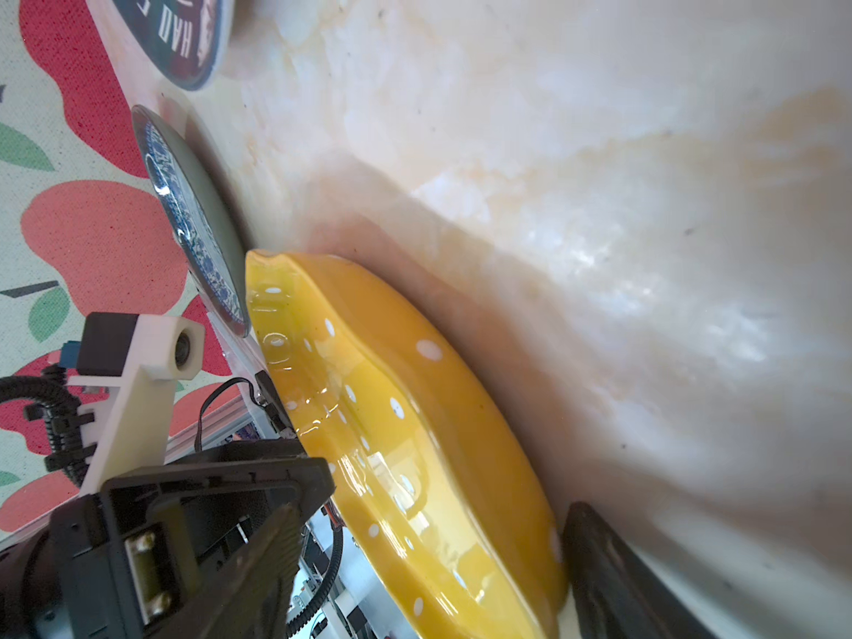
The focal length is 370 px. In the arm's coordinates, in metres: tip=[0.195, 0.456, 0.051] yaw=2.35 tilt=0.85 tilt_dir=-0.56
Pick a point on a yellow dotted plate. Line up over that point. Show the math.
Yellow dotted plate: at (469, 587)
Spot straight below the gripper: (506, 445)
Offset right in the picture ≈ 0.003 m
Offset up in the picture ≈ -0.078 m
Picture right, in the arm's axes = (cos(yaw), sin(yaw)) = (cos(2.35), sin(2.35)) = (-0.703, 0.711)
Picture up, in the arm's axes = (-sin(yaw), cos(yaw)) = (-0.711, -0.703)
Move = offset right × picture right + offset up × picture up = 0.003 × (-0.703, 0.711) + (-0.078) × (-0.711, -0.703) = (0.053, 0.057) m
Goal = tip + move = (0.195, 0.456) + (0.053, 0.057) = (0.248, 0.513) m
Length of the move = √(0.053² + 0.057²) = 0.078 m
Lined up before the move (within 0.02 m)? 0.078 ≥ 0.02, so no
